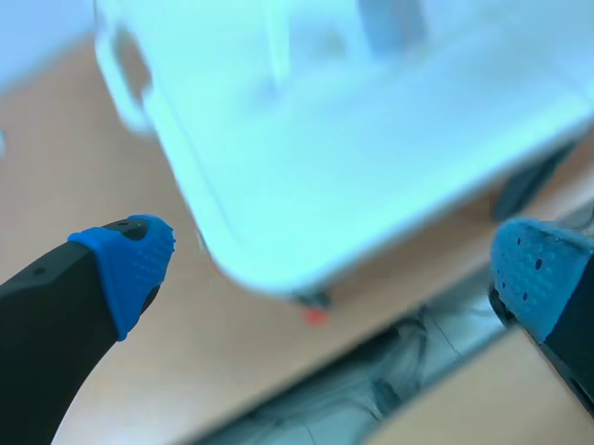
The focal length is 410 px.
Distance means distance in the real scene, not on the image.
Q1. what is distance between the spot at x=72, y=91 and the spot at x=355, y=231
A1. 65.5 centimeters

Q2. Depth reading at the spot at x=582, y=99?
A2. 27.0 centimeters

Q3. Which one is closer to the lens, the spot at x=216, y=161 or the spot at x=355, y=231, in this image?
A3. The spot at x=355, y=231

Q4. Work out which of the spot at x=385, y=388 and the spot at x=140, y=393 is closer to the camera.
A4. The spot at x=140, y=393

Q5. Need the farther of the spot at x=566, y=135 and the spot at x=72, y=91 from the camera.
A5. The spot at x=72, y=91

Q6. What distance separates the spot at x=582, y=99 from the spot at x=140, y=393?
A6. 54.2 centimeters

